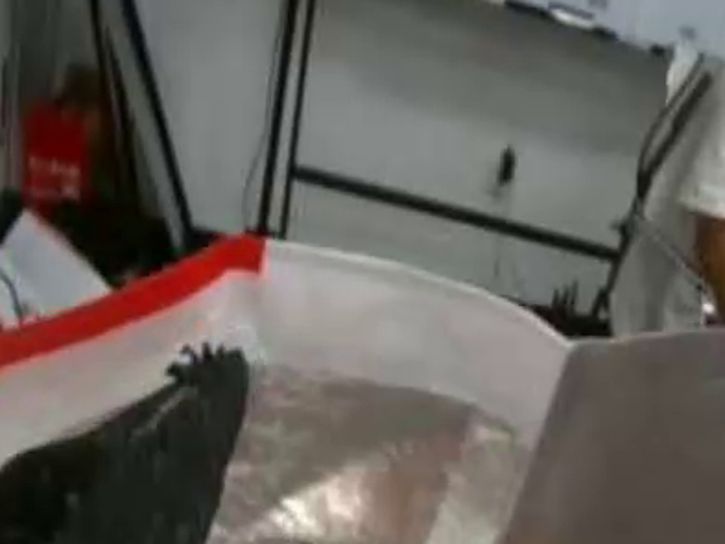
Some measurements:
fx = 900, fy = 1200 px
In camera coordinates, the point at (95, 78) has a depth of 117 in.
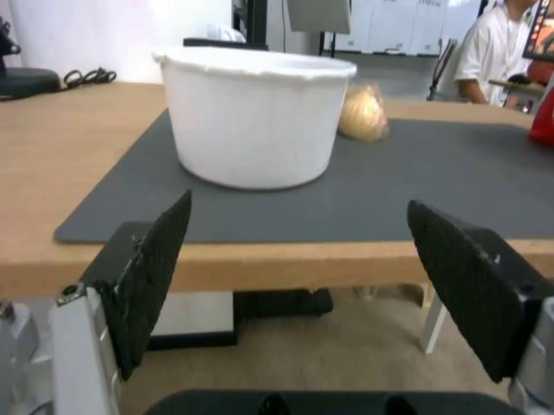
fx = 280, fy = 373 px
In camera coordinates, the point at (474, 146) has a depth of 20 in.
